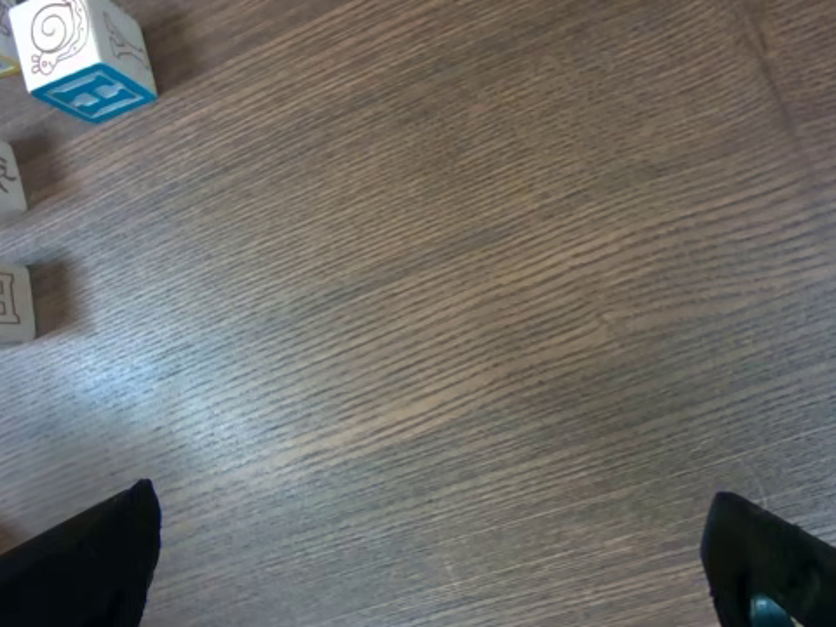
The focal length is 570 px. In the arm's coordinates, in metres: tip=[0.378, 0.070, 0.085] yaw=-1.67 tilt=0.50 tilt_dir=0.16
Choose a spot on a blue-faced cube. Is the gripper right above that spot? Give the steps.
Blue-faced cube: pixel (79, 37)
Going straight down, the gripper lands at: (472, 430)
Offset right in the picture ≈ -0.129 m
Offset up in the picture ≈ 0.130 m
Picture right, in the arm's axes = (cos(yaw), sin(yaw)) = (cos(-1.67), sin(-1.67)) = (-0.099, -0.995)
Picture up, in the arm's axes = (-sin(yaw), cos(yaw)) = (0.995, -0.099)
Move = offset right × picture right + offset up × picture up = -0.129 × (-0.099, -0.995) + 0.130 × (0.995, -0.099) = (0.142, 0.115) m
Goal = tip + move = (0.378, 0.070) + (0.142, 0.115) = (0.520, 0.185) m
Length of the move = √(0.142² + 0.115²) = 0.183 m
Lined up (within 0.02 m)? 0.183 ≥ 0.02, so no
